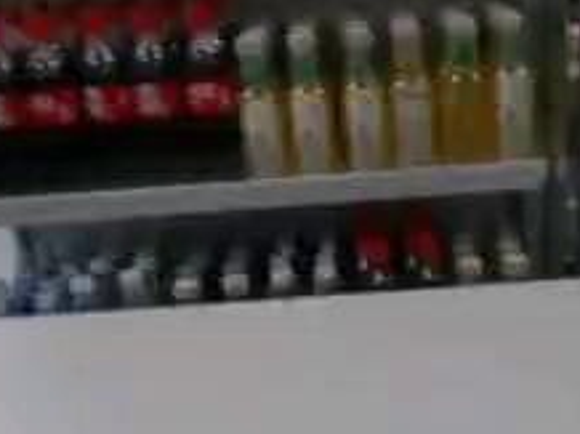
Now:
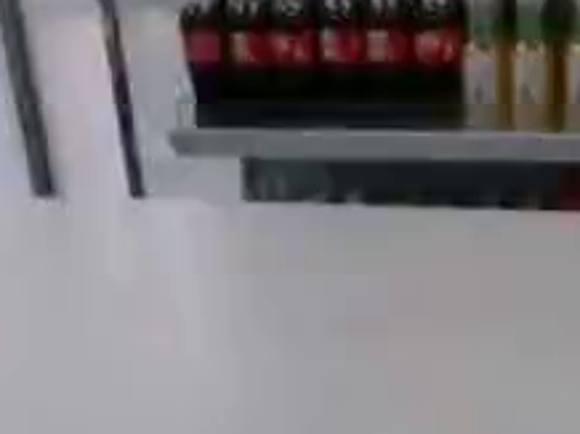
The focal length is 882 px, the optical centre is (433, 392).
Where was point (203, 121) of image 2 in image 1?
out of view
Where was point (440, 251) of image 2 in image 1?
[252, 358]
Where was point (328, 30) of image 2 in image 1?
[92, 87]
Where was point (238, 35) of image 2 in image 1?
out of view
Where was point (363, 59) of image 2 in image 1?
[133, 115]
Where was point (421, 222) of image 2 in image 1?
[227, 320]
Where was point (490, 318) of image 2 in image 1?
out of view
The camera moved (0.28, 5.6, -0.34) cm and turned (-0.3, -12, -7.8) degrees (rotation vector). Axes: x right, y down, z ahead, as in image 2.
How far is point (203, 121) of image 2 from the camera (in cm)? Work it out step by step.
In image 1: out of view, so can't triangulate
Depth by eye ≈ 135.1 cm
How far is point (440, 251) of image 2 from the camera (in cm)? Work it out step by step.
In image 1: (252, 358)
Lens distortion: small
With the camera's turn undone = (252, 358) rotated by (0.3, 12, 7.8) degrees = (445, 343)
Disparity in y = 343 - 251 = 92 px
Pixels from centre = 343 - 392 = -49 px
Depth = (focal length * move down - pixels from centre * move ahead) / disparity = (882 * 5.6 - (-49) * (-0.34)) / 92 = (4939.2 - 16.66) / 92 = 4922.54 / 92 = 53.5 cm
